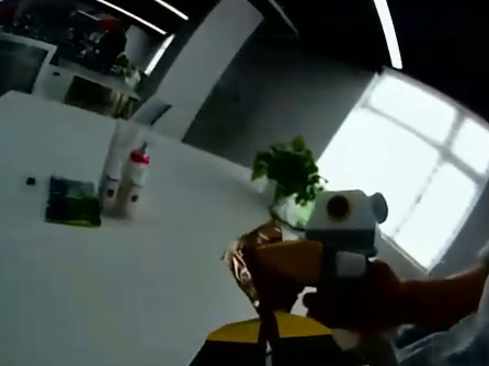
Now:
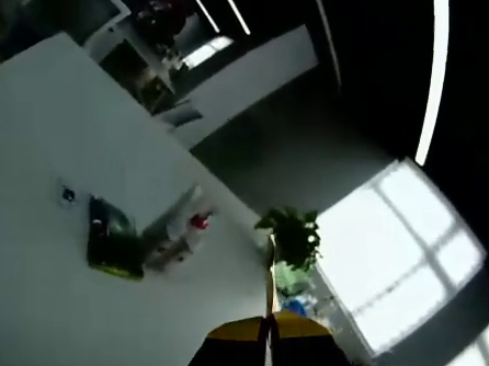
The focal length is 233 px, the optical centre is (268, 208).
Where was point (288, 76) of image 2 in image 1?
[241, 38]
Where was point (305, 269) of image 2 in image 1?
[311, 197]
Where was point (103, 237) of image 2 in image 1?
[62, 200]
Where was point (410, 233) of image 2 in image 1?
[420, 138]
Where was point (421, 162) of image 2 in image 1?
[399, 66]
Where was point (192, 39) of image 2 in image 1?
[145, 51]
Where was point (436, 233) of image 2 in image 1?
[445, 129]
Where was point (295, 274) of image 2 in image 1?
[307, 209]
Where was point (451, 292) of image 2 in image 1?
[480, 184]
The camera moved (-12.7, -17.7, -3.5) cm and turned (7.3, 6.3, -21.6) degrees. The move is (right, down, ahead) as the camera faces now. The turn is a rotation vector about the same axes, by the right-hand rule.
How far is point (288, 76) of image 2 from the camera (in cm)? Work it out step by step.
Match in image 1: (241, 38)
Lens distortion: too large to triangulate
Depth by eye: about 283.0 cm
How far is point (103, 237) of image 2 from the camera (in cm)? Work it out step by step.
Match in image 1: (62, 200)
Lens distortion: too large to triangulate
Depth by eye: about 31.6 cm
